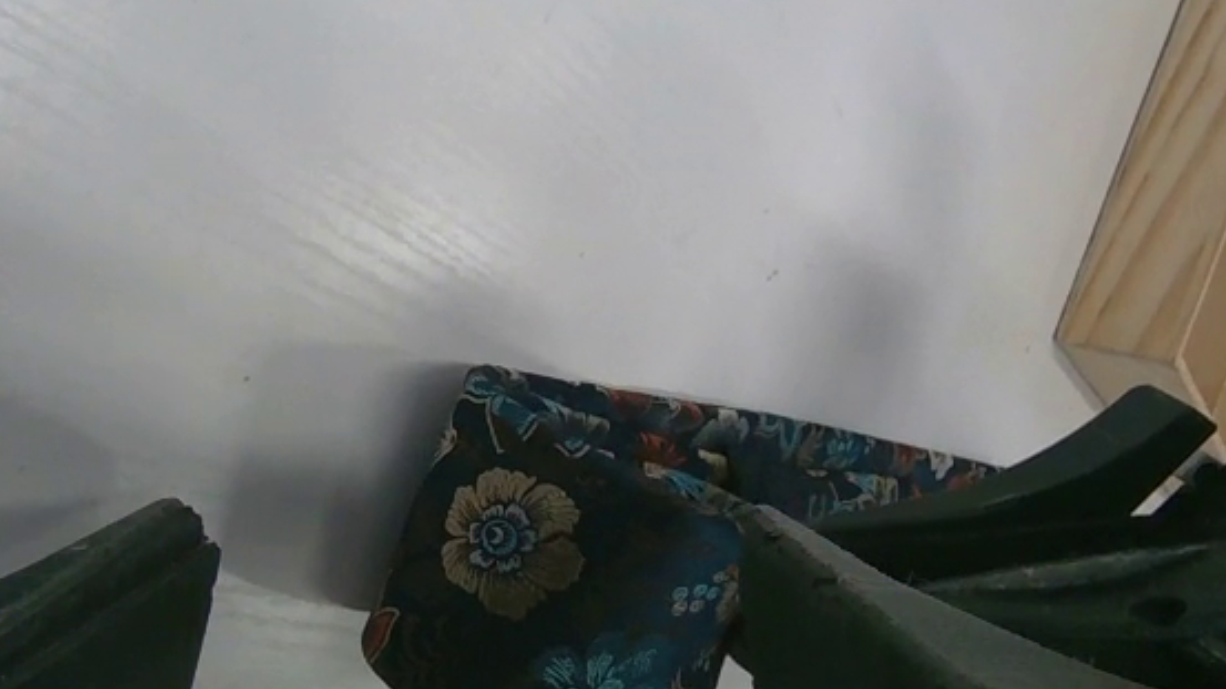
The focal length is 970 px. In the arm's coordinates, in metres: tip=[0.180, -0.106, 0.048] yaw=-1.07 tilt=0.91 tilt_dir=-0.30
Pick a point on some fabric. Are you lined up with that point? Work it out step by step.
Fabric: at (548, 623)
Going straight down, the gripper lands at: (322, 448)
Error right in the image ≈ 0.015 m
Error up in the image ≈ -0.023 m
Image right, in the arm's axes = (cos(yaw), sin(yaw)) = (cos(-1.07), sin(-1.07)) = (0.480, -0.877)
Image up, in the arm's axes = (-sin(yaw), cos(yaw)) = (0.877, 0.480)
Move = error right · image right + error up · image up = 0.015 · (0.480, -0.877) + (-0.023) · (0.877, 0.480) = (-0.013, -0.024) m
Goal = tip + move = (0.180, -0.106) + (-0.013, -0.024) = (0.167, -0.130) m
Distance to move = √((-0.013)² + (-0.024)²) = 0.027 m
Lined up (within 0.02 m)? 0.027 ≥ 0.02, so no
